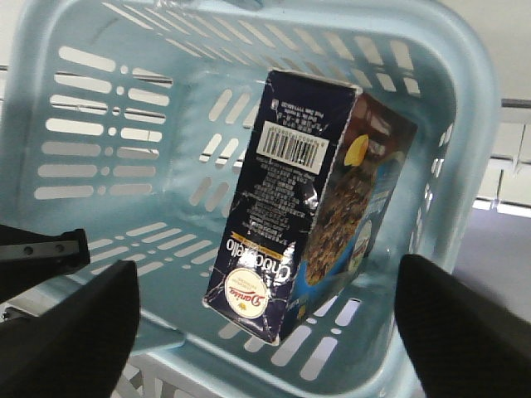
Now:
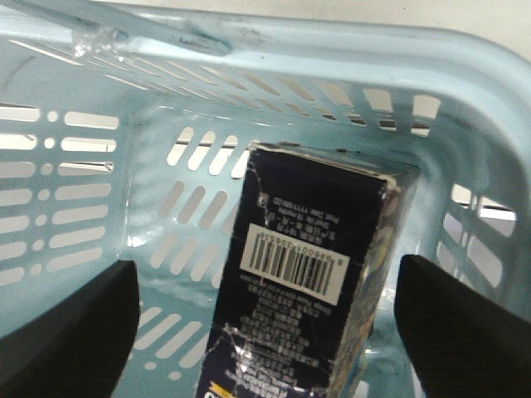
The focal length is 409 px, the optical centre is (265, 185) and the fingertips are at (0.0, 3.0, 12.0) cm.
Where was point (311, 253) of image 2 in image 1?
[304, 139]
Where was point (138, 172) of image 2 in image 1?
[184, 126]
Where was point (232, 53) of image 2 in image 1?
[263, 9]
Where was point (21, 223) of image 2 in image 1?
[94, 150]
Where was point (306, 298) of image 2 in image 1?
[299, 171]
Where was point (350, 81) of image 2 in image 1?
[343, 29]
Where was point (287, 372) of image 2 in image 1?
[283, 221]
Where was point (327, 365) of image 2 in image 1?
[310, 216]
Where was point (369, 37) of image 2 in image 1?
out of view
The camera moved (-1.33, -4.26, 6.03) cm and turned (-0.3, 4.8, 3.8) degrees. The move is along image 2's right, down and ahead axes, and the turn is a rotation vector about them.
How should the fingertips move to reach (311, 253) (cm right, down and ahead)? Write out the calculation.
Match in image 1: (304, 139)
Lens distortion: small
Without the rotation = (304, 139) rotated by (0.3, -4.8, -3.8) degrees = (266, 136)
Disparity in y = 136 - 253 = -117 px
Pixels from centre = 136 - 185 = -49 px
Depth = (focal length * move down - pixels from centre * move ahead) / disparity = (409 * (-4.26) - (-49) * 6.03) / (-117) = (-1742.34 - (-295.47)) / (-117) = -1446.87 / (-117) = 12.4 cm
Right of the camera = (x - centre x) * depth / focal length = (311 - 265) * 12.4 / 409 = 1.4 cm
Down from the camera = (y - centre y) * depth / focal length = (253 - 185) * 12.4 / 409 = 2.1 cm
From the fingertips = (right, down, depth) - fingertips = (1.4, 2.1, 12.4) - (0.0, 3.0, 12.0) = (1.4, -0.9, 0.4) cm
Between the fingers? maybe
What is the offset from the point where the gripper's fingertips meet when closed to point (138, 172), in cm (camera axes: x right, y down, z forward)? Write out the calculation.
Match in image 1: (184, 126)
Lens distortion: small
Without the rotation = (184, 126) rotated by (0.3, -4.8, -3.8) degrees = (144, 129)
Disparity in y = 129 - 172 = -43 px
Pixels from centre = 129 - 185 = -56 px
Depth = (focal length * move down - pixels from centre * move ahead) / disparity = (409 * (-4.26) - (-56) * 6.03) / (-43) = (-1742.34 - (-337.68)) / (-43) = -1404.66 / (-43) = 32.7 cm
Right of the camera = (x - centre x) * depth / focal length = (138 - 265) * 32.7 / 409 = -10.2 cm
Down from the camera = (y - centre y) * depth / focal length = (172 - 185) * 32.7 / 409 = -1.0 cm
From the fingertips = (right, down, depth) - fingertips = (-10.2, -1.0, 32.7) - (0.0, 3.0, 12.0) = (-10.2, -4.0, 20.7) cm
Between the fingers? no
